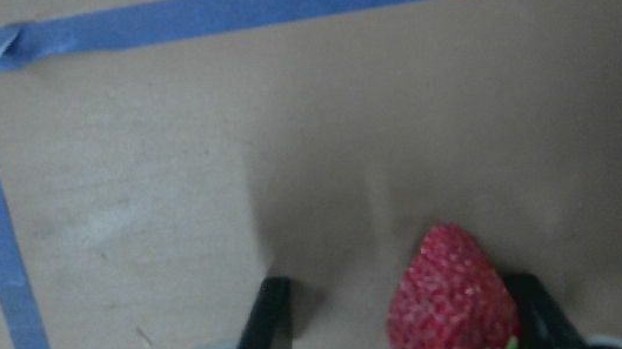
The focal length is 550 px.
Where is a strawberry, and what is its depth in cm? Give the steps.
Position in the image: (455, 317)
Endpoints: (390, 306), (516, 306)
Size in the image = 516 − 390 = 126 px
Actual size ≈ 2.9 cm
Depth = focal length × actual size / size in the image = 550 × 2.9 / 126 = 12.7 cm
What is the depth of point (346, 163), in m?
0.141
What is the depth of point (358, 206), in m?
0.143
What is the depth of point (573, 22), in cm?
13.3
